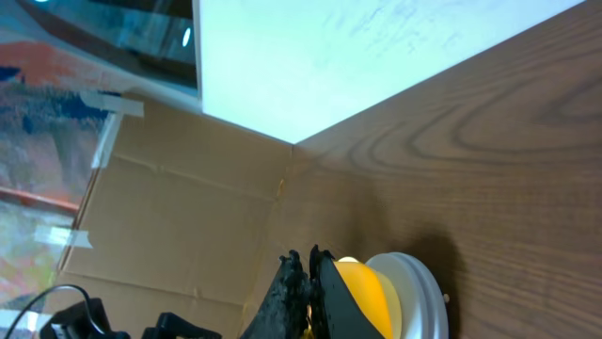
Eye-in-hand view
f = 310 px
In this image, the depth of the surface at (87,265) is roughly 37.0 inches.
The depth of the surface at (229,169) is 42.4 inches.
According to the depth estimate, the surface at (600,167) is 8.7 inches from the camera.
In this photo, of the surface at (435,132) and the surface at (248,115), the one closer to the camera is the surface at (435,132).
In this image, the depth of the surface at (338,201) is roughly 24.8 inches.
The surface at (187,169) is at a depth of 40.8 inches.
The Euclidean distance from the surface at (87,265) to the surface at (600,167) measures 46.1 inches.
